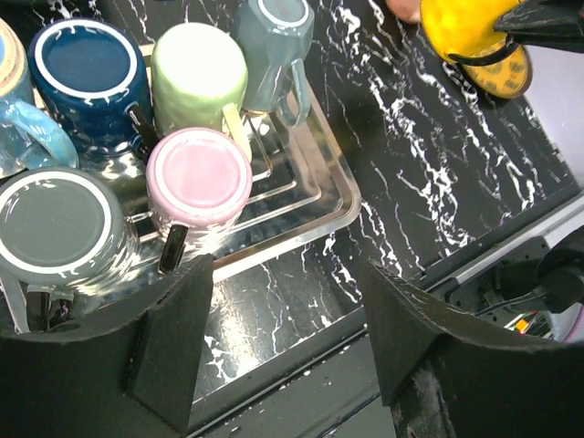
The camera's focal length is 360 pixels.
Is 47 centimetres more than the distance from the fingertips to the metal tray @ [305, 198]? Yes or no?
yes
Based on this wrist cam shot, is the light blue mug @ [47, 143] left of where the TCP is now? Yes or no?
yes
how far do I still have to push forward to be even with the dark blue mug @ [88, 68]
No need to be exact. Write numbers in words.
eighteen centimetres
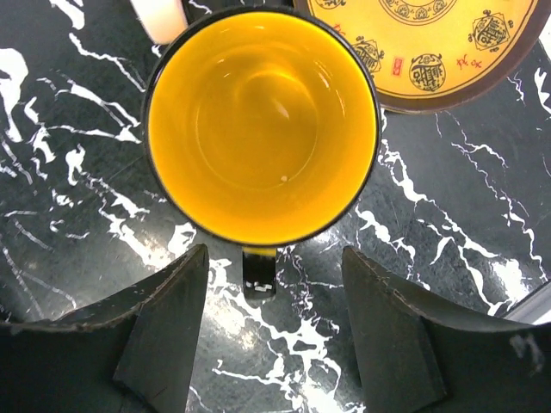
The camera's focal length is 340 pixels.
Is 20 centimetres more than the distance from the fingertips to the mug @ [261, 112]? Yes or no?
yes
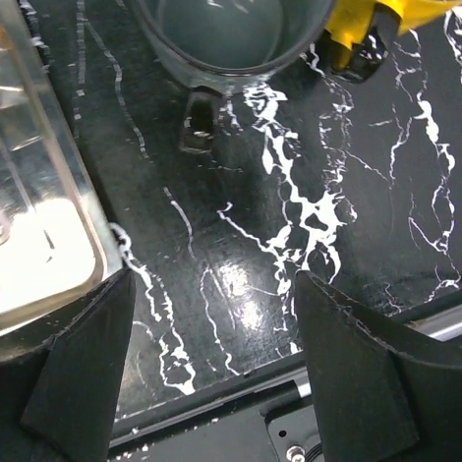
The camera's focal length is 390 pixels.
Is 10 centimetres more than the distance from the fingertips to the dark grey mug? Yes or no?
no
